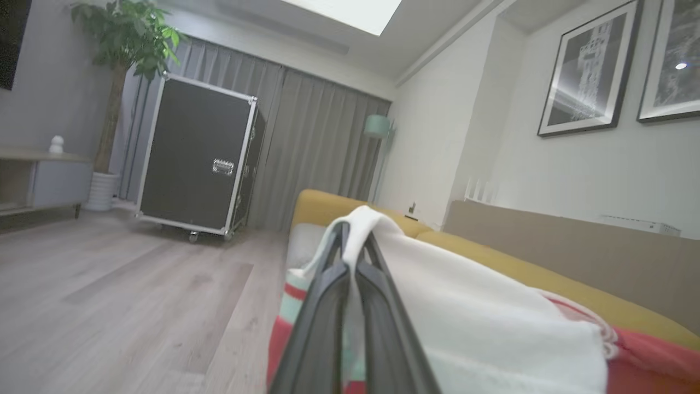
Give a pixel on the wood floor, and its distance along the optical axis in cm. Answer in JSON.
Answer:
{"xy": [109, 306], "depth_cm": 115.4}

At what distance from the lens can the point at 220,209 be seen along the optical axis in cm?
221.9

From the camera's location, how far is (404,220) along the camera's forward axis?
1.859 meters

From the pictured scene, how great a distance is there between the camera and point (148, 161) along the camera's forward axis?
2038 mm

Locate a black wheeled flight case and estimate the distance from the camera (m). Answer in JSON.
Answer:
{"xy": [197, 158], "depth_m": 2.129}

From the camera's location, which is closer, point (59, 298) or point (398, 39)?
point (59, 298)

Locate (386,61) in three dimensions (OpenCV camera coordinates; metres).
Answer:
(0.439, -1.765, 3.175)

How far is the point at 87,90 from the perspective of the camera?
88.40 inches

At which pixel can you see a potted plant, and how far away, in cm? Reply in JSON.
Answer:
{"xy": [126, 38], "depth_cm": 216.4}

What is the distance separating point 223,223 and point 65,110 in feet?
5.221

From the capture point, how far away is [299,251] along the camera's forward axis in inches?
66.43

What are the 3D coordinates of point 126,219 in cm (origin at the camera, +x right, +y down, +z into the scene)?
(-201.9, 10.1, 235.4)

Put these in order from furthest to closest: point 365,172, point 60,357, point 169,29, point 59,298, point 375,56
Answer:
1. point 365,172
2. point 375,56
3. point 169,29
4. point 59,298
5. point 60,357

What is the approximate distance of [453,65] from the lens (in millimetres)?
2181

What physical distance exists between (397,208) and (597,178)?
1.609m

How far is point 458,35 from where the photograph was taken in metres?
2.185

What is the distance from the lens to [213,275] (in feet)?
5.719

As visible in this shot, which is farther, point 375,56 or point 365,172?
point 365,172

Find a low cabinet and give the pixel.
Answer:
(38,180)

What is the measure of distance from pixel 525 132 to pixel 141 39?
3.126 m

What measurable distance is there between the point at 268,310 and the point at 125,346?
0.667 metres
